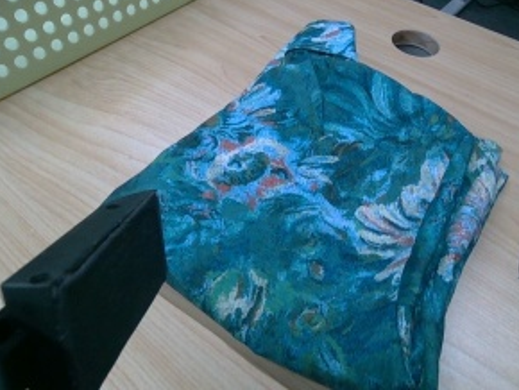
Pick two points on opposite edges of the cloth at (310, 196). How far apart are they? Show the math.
Real size ≈ 18.9 cm
Edges: (214, 117), (446, 308)
Size in the image = √((446 − 214)² + (308 − 117)²) = 301 px
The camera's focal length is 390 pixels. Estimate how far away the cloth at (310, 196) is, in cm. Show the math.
Distance = focal length × real size ÷ size in the image = 390 × 18.9 ÷ 301 = 24.5 cm
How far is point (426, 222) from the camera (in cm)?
22.0
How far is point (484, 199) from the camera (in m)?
0.24
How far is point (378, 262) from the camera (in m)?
0.22
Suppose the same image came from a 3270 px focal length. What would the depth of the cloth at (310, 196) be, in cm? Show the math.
Distance = focal length × real size ÷ size in the image = 3270 × 18.9 ÷ 301 = 205.3 cm
